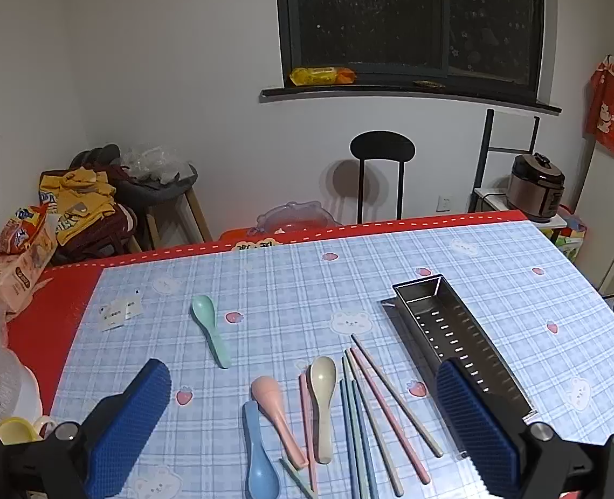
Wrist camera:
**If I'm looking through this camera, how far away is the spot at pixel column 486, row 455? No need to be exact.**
Approx. 0.07 metres.

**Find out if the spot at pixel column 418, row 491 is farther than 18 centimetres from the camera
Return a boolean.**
True

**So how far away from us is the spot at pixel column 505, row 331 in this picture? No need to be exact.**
Approx. 0.48 metres.

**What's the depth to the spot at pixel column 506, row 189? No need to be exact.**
Approx. 1.58 metres.

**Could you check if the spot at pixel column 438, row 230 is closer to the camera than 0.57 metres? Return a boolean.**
False

